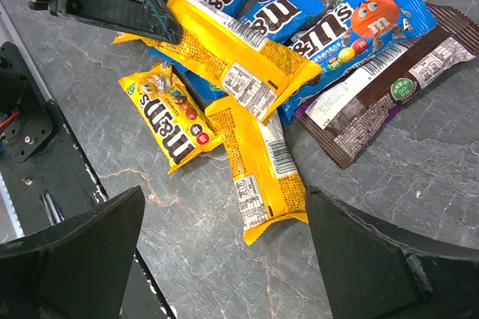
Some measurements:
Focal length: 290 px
Prompt: In a straight line, how far is the yellow candy bag located at (185,135) from the fingertips? Reply in plain English.
Response: Something like 5.3 inches.

Prompt: Hey, is the hand aimed at the glossy blue bag located at (366,24) to within about 2 inches? (yes/no)
Response: no

Prompt: What's the approach-axis offset to the glossy blue bag located at (366,24) from the fingertips? Reply in plain English.
Response: 5.0 inches in the pointing direction.

